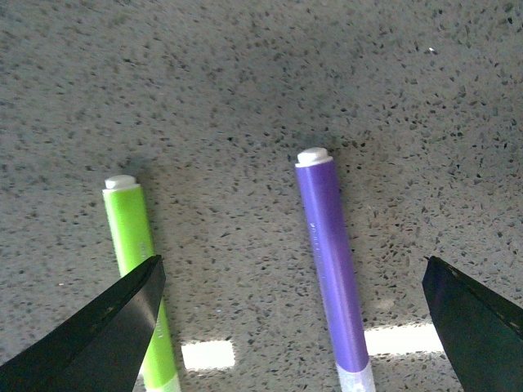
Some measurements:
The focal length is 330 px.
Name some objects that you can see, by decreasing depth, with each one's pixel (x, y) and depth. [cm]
green marker: [123, 198], 13.2 cm
purple marker: [315, 171], 12.6 cm

